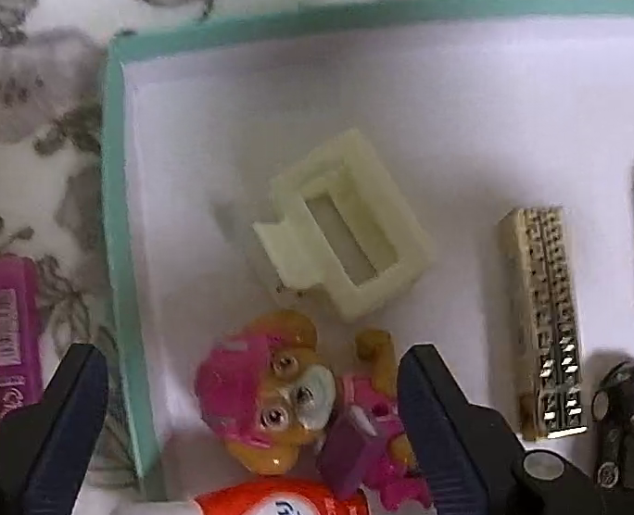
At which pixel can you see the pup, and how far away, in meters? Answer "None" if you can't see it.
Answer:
(280, 408), 0.147 meters
